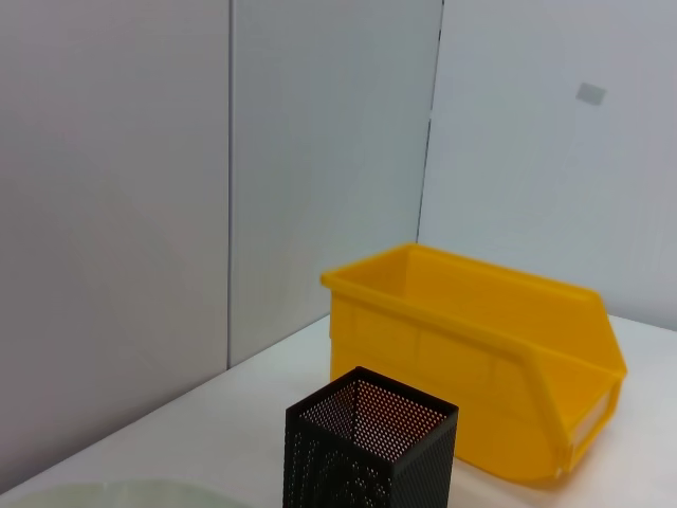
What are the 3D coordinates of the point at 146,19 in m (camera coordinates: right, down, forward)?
(-0.129, -0.166, 0.454)

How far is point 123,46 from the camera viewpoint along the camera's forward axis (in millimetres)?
443

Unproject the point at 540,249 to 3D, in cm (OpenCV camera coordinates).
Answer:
(27.9, -1.0, 86.6)

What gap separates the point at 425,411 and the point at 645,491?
218 millimetres

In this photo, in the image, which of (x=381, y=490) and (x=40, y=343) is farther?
(x=40, y=343)

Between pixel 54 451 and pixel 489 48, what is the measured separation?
0.672 m

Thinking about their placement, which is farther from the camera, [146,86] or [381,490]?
[146,86]

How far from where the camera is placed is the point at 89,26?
41.9cm

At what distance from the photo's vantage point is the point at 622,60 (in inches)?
29.96

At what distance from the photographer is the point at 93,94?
1.419 feet

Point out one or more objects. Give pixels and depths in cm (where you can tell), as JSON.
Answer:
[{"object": "pen holder", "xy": [370, 446]}, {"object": "yellow bin", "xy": [476, 355], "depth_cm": 46.4}]

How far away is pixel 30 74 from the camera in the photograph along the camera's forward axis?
0.394 m

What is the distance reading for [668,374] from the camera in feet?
2.185

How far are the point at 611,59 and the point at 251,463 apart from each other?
61.6cm

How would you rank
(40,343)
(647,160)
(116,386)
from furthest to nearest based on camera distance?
(647,160)
(116,386)
(40,343)

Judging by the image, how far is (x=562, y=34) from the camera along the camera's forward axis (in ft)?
2.570

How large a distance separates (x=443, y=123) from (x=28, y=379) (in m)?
0.625

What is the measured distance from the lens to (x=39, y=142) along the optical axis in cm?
41.0
